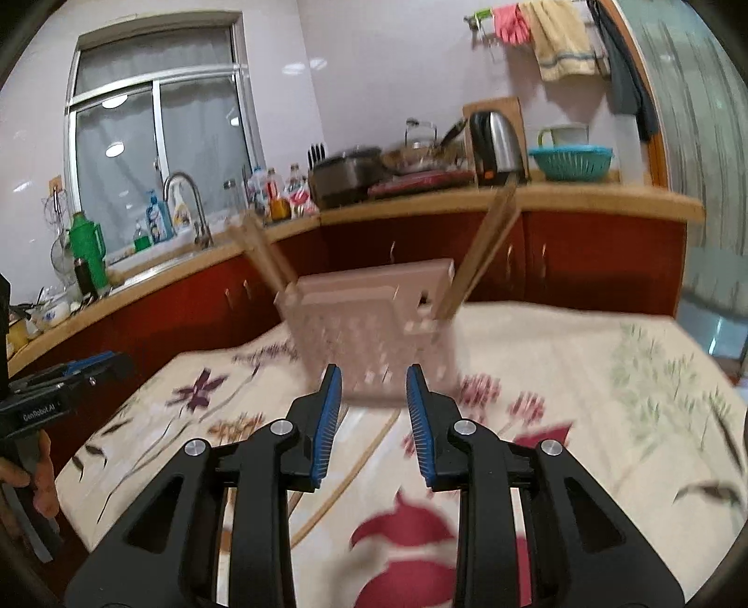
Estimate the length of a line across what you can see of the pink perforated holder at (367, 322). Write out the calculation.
Real size ~ 15.2 cm
Opposite edges: (362, 269), (378, 403)
Size in pixels = sqrt((378 - 362)**2 + (403 - 269)**2) = 135 px
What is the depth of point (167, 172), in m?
1.076
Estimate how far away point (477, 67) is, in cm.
83.6
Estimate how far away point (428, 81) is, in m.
1.009
